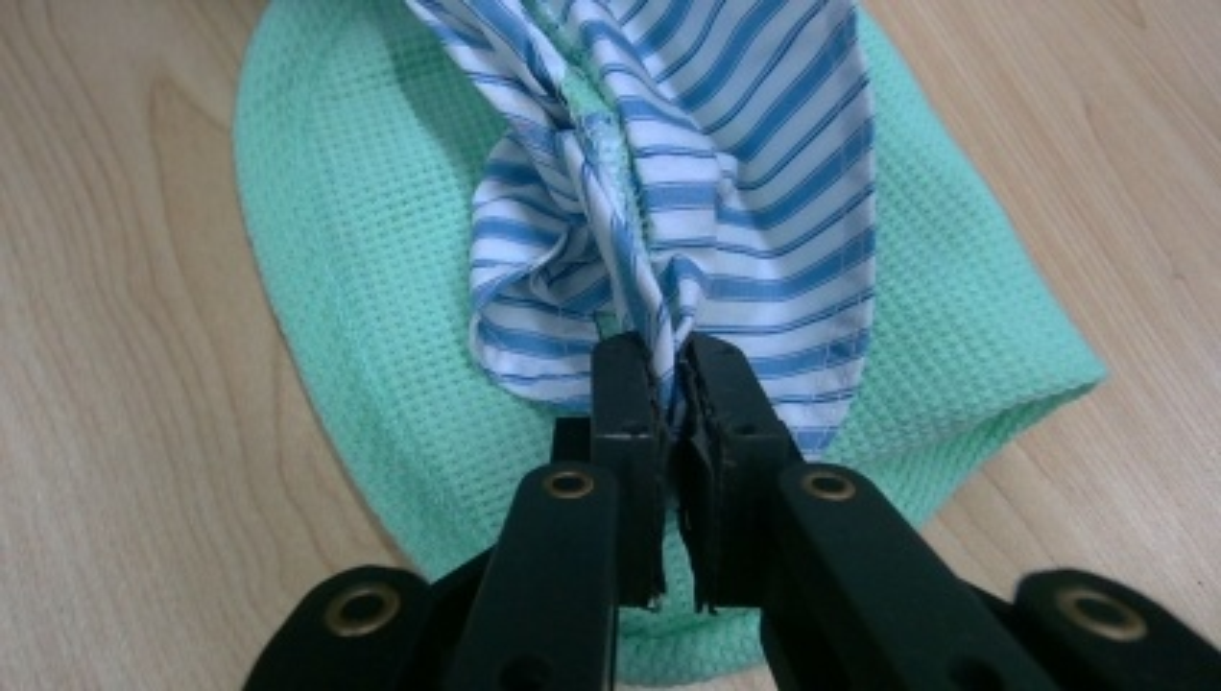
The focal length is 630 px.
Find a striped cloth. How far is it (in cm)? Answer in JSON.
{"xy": [672, 220], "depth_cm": 9.6}
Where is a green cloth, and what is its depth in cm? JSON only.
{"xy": [367, 131], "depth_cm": 12.6}
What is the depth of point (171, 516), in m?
0.099
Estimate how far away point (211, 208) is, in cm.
11.6
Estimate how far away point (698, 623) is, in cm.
9.5
